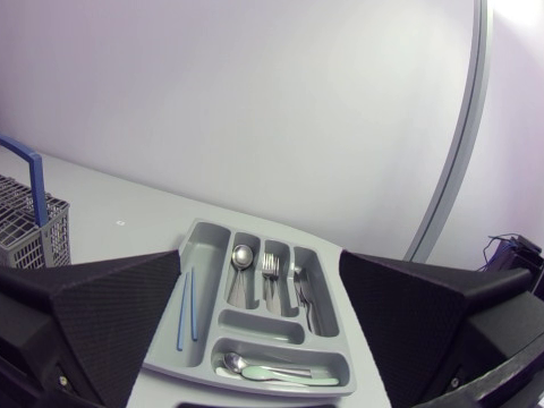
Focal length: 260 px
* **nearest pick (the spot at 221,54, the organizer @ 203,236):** organizer @ 203,236
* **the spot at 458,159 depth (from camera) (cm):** 56.0
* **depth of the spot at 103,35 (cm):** 57.7
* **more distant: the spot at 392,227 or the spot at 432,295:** spot at 392,227
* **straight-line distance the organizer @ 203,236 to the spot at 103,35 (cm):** 74.2
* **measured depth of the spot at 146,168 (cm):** 75.1
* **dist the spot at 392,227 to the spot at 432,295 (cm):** 93.9
